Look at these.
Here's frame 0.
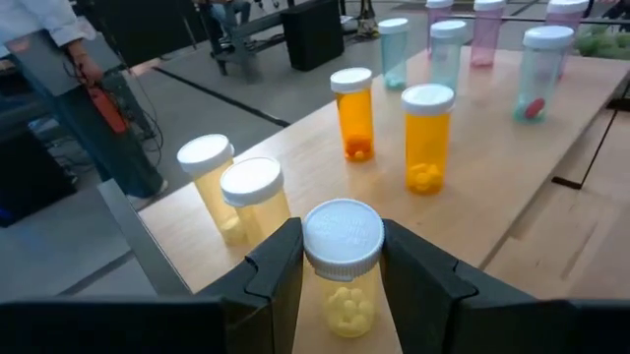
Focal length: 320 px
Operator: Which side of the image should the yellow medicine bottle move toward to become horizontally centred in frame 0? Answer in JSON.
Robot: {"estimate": "left"}
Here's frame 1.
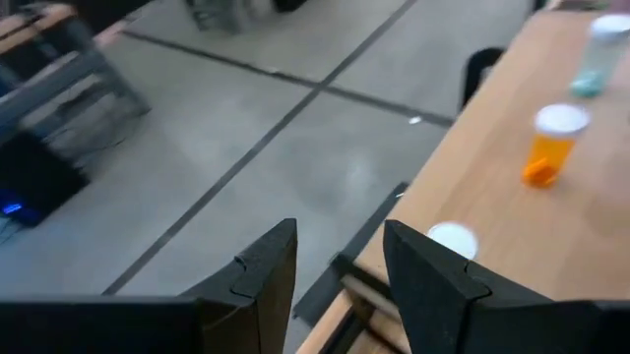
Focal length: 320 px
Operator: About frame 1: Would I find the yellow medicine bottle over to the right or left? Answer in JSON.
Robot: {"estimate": "right"}
